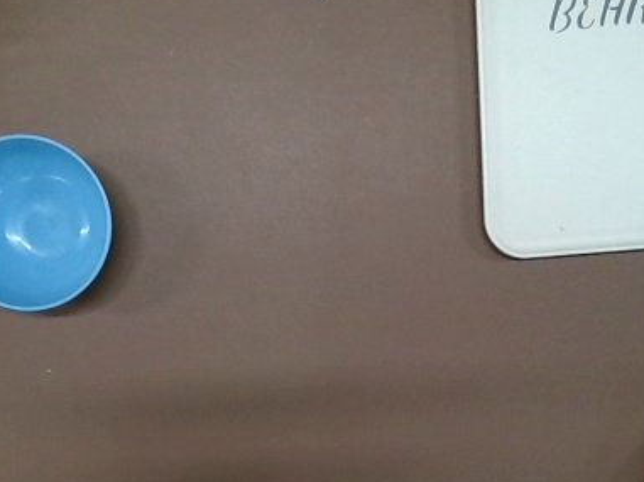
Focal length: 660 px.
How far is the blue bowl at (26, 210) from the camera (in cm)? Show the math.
Real size ≈ 13.7 cm
Opposite edges: (25, 134), (25, 310)
Size in the image = 310 - 134 = 176 px
Distance = focal length · real size / size in the image = 660 · 13.7 / 176 = 51.4 cm
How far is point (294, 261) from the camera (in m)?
0.552
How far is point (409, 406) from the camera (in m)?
0.565
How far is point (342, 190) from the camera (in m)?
0.544
